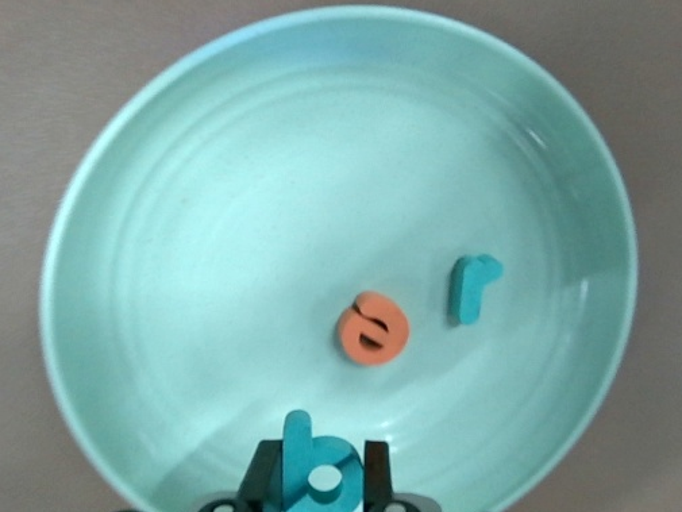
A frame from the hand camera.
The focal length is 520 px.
### between the spot at (442, 53) and the spot at (675, 89) which is further from camera
The spot at (675, 89)

### Estimate the distance from the camera to the green plate near (195, 227).
Approx. 17.8 cm

### which is deeper the spot at (496, 333) or the spot at (193, 509)
The spot at (496, 333)

